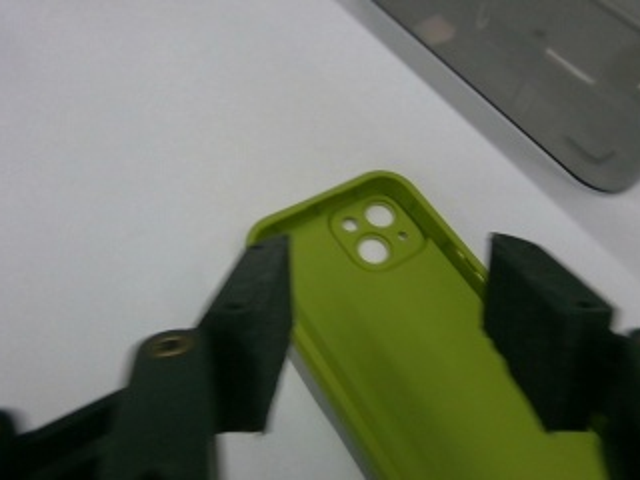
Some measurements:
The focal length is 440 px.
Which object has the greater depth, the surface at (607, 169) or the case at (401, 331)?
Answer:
surface at (607, 169)
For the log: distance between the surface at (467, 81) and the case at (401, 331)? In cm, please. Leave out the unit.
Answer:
15.8
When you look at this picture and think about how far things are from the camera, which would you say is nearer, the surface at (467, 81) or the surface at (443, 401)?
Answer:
surface at (443, 401)
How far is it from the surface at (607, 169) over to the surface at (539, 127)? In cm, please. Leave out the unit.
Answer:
4.0
